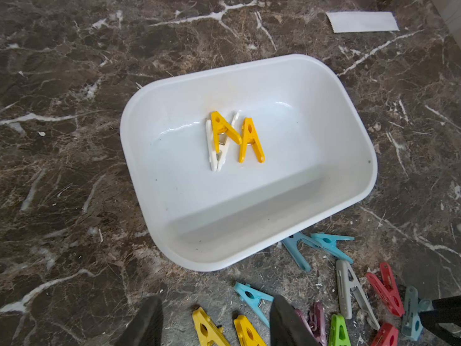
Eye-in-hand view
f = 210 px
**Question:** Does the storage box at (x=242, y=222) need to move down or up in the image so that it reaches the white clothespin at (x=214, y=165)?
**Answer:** Up

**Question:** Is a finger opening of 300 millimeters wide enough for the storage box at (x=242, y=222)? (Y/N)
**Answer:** Y

